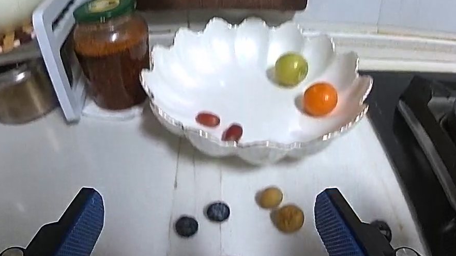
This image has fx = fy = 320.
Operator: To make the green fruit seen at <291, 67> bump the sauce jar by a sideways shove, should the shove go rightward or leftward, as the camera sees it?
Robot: Leftward
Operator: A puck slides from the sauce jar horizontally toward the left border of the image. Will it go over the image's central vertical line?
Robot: No
